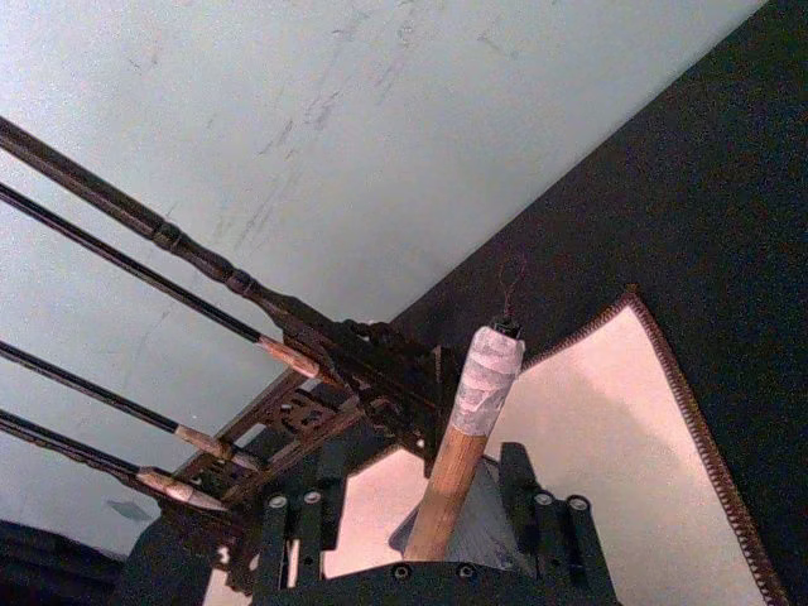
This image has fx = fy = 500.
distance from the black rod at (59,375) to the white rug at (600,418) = 12.3 in
